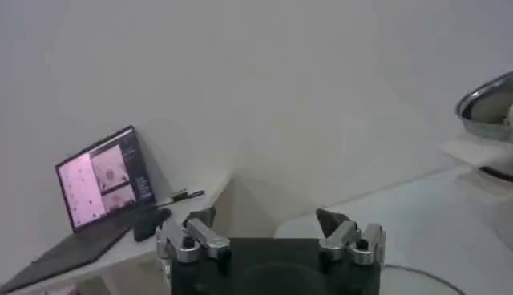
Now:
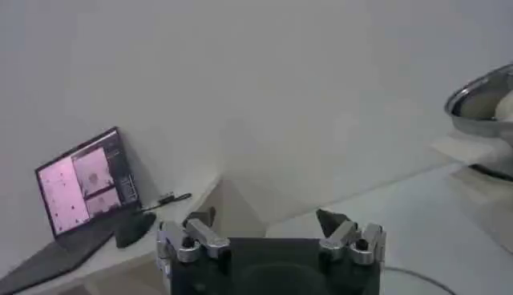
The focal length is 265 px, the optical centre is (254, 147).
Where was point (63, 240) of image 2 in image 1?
[81, 233]
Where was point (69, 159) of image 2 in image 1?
[87, 155]
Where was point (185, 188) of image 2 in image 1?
[198, 186]
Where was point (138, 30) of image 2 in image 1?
[154, 32]
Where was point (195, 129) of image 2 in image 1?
[208, 128]
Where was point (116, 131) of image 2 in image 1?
[132, 129]
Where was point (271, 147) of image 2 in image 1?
[282, 146]
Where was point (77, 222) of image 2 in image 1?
[94, 216]
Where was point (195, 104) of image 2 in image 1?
[208, 104]
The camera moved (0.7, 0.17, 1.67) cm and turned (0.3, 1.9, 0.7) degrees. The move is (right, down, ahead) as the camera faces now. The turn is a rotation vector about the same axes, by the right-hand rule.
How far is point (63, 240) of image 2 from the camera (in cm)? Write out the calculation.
Match in image 1: (81, 233)
Lens distortion: small
Without the rotation = (81, 233) rotated by (-0.3, -1.9, -0.7) degrees = (69, 239)
Disparity in x = 69 - 63 = 6 px, too small to triangulate
Depth ≈ 79.6 cm
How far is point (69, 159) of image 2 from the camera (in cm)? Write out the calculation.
Match in image 1: (87, 155)
Lens distortion: small
Without the rotation = (87, 155) rotated by (-0.3, -1.9, -0.7) degrees = (75, 159)
Disparity in x = 75 - 69 = 6 px, too small to triangulate
Depth ≈ 84.8 cm
